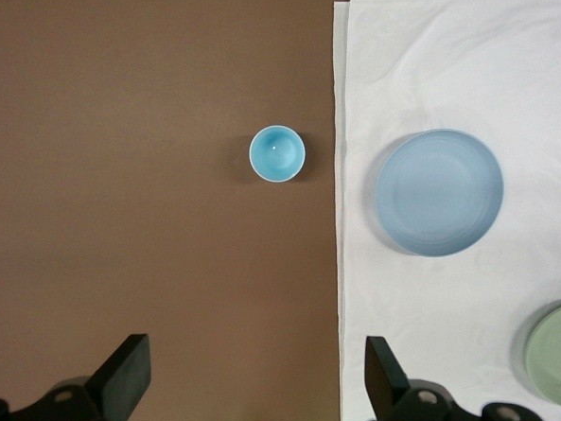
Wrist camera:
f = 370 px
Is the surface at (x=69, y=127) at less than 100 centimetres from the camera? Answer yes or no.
Yes
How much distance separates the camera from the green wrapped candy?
I can't answer that: there isn't a green wrapped candy in the photo.
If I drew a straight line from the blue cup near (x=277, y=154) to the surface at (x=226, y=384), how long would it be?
41.0 centimetres
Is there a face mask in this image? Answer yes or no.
No
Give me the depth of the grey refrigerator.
I can't spot any grey refrigerator.
